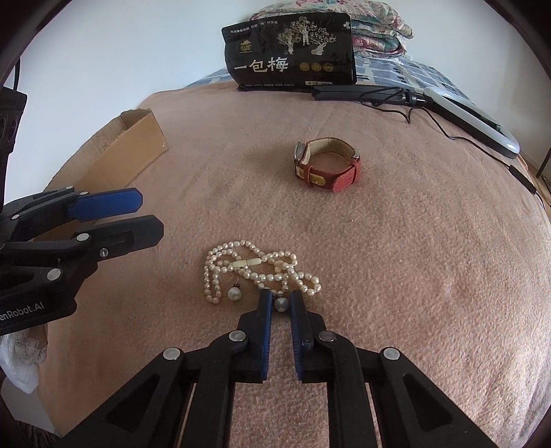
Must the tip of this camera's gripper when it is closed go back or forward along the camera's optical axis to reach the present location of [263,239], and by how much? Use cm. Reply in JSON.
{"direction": "forward", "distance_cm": 1.9}

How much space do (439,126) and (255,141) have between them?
0.28 m

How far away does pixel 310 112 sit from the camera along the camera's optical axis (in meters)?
0.25

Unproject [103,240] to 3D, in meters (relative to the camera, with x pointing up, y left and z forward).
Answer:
(0.000, 0.087, 0.079)

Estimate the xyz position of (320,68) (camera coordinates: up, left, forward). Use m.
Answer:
(0.276, -0.069, 0.253)

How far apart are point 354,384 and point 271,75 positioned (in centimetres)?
41.7

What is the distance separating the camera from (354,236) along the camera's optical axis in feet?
0.46

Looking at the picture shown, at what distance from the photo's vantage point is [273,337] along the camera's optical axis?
11.2 centimetres

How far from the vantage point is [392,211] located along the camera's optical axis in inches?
5.80

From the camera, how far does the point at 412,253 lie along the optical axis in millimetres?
127

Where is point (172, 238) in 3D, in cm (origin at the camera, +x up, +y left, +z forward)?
(0.0, 8.6, 16.0)

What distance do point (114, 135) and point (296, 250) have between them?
0.40m

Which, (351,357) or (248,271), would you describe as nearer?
(351,357)

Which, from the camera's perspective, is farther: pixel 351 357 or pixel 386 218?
pixel 386 218

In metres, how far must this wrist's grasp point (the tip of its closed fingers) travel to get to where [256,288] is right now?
0.01

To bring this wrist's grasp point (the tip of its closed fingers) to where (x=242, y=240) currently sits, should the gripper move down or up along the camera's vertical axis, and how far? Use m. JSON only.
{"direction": "up", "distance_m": 0.036}

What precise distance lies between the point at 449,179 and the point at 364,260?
14.7cm

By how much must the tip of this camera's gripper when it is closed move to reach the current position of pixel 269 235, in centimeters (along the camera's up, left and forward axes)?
(3.9, 0.7, 2.1)

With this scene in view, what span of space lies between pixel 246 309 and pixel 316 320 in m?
0.05

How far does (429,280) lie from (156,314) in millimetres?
190

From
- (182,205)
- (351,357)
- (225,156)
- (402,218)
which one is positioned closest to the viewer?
(351,357)

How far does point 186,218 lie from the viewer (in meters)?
0.17

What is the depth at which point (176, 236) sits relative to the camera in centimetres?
16.0

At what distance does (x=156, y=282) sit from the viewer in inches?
5.49

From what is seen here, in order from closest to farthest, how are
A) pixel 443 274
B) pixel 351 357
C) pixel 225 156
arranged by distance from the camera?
pixel 351 357, pixel 443 274, pixel 225 156

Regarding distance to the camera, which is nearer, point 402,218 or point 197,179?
point 402,218

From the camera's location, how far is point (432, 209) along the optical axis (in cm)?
14.3
